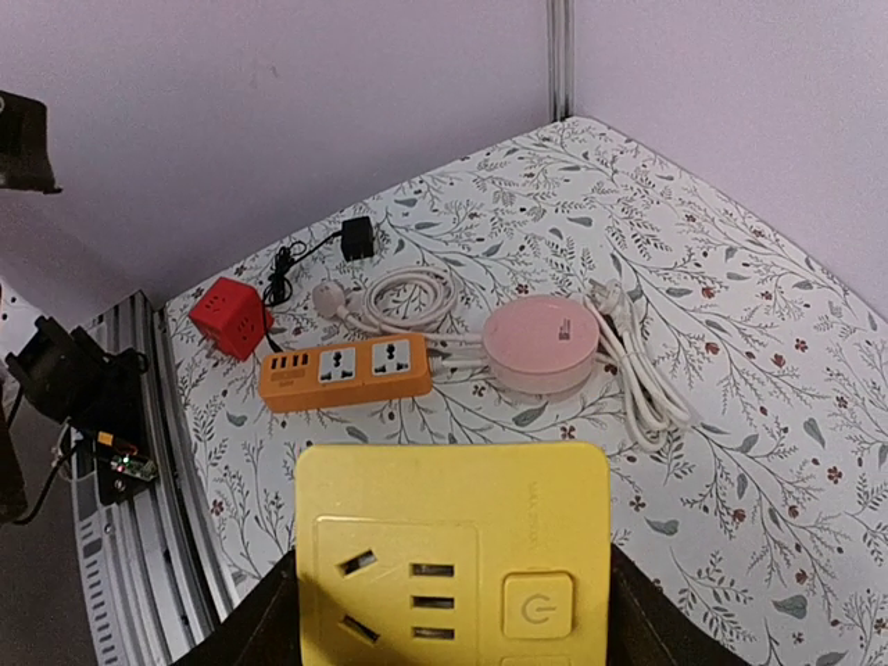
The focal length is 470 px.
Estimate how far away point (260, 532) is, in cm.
35.1
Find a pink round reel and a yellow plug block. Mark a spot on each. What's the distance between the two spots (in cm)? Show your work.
Pink round reel: at (541, 339), depth ≈ 39.1 cm
Yellow plug block: at (461, 555), depth ≈ 7.5 cm
Difference in the image plane ≈ 8.4 cm
Depth difference = 39.1 - 7.5 = 31.6 cm
Distance = √(difference in the image plane² + depth difference²) = √(8.4² + 31.6²) = 32.7 cm
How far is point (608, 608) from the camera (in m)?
0.070
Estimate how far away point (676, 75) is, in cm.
51.2
